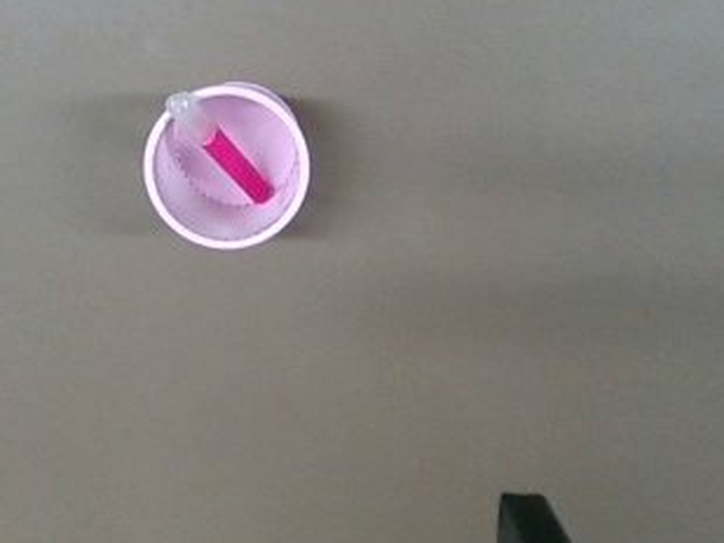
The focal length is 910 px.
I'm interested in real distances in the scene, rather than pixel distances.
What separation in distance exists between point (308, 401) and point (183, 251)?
0.133 m

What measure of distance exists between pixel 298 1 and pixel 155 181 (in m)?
0.156

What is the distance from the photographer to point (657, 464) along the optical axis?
659mm

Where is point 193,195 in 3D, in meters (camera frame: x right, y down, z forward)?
(-0.106, -0.048, 0.560)

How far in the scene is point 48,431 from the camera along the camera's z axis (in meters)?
0.618

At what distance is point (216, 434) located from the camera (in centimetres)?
62.7

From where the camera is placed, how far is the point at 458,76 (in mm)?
579

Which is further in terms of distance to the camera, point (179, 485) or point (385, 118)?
point (179, 485)

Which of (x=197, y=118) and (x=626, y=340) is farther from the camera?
(x=626, y=340)

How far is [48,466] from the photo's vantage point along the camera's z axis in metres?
0.624

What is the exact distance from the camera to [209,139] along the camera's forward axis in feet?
1.609

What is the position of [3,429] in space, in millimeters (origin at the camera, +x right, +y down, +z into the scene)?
(-247, 109, 615)

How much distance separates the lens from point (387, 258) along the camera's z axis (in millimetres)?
605

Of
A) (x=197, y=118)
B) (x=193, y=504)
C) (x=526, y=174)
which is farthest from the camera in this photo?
(x=193, y=504)

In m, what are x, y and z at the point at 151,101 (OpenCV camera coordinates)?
(-0.135, -0.109, 0.567)

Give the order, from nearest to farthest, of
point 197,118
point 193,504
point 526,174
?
point 197,118
point 526,174
point 193,504

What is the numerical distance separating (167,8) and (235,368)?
0.794 ft

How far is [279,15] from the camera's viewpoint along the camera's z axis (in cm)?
55.9

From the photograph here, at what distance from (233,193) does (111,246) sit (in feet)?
0.292

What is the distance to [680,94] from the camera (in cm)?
59.4

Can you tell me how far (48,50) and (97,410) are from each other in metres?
0.244

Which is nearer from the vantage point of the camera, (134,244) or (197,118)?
(197,118)

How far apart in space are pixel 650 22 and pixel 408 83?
15.7 cm
